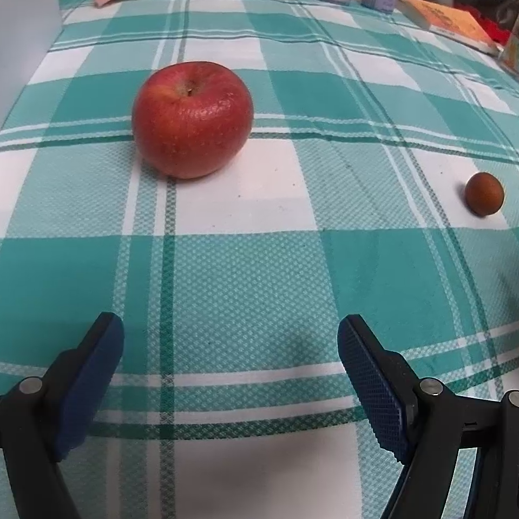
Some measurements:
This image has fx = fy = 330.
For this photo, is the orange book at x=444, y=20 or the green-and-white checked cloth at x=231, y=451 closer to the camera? The green-and-white checked cloth
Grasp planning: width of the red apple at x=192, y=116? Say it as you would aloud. Six centimetres
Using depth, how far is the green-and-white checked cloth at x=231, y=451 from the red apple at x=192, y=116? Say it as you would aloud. Fifteen centimetres
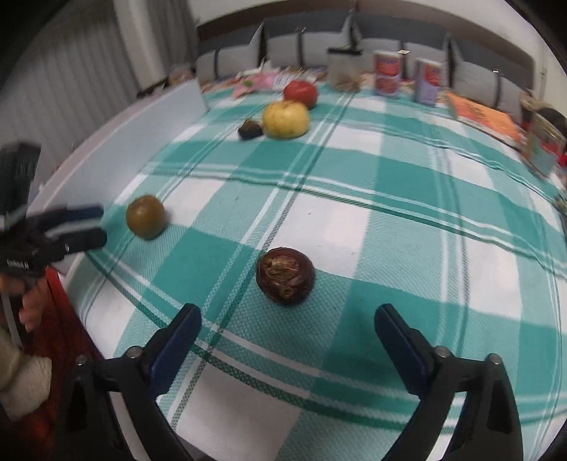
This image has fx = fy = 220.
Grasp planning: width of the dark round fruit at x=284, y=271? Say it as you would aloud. Four centimetres
